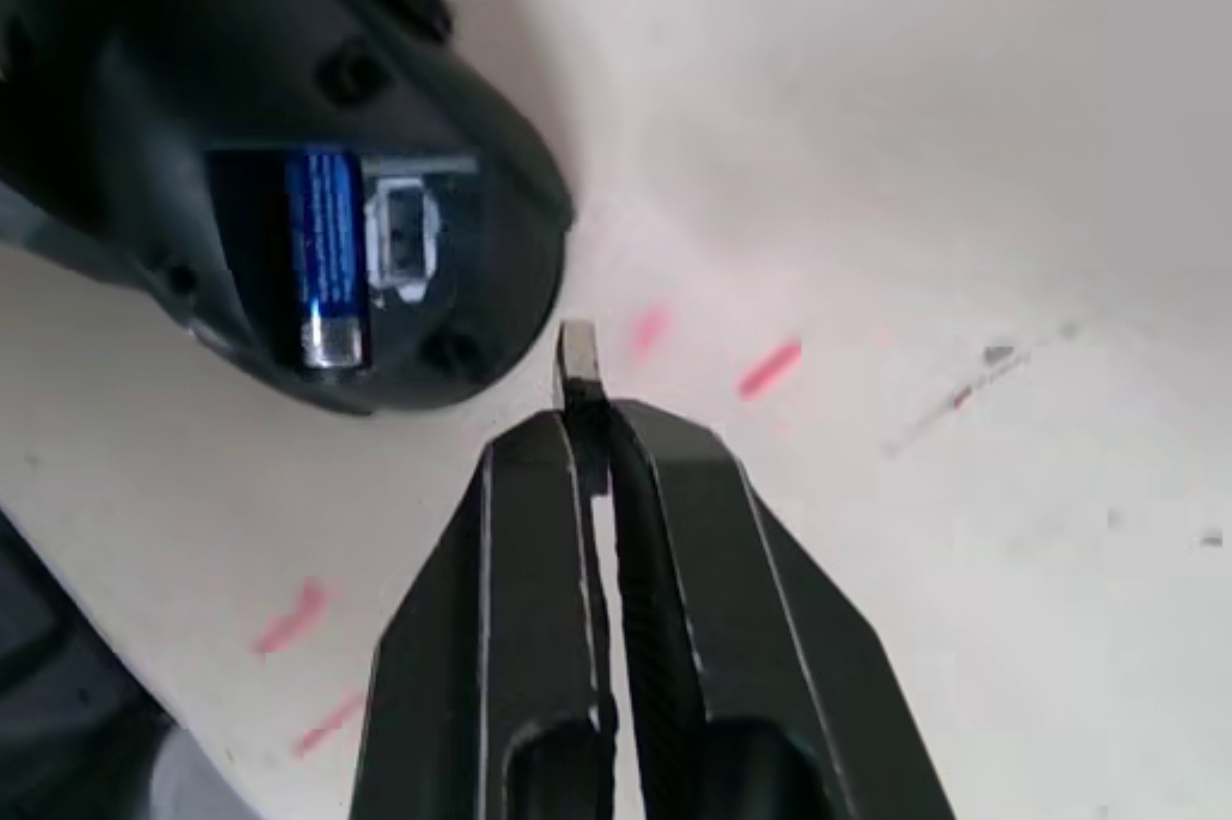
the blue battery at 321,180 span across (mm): 10
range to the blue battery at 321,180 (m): 0.130
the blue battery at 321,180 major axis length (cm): 3.2
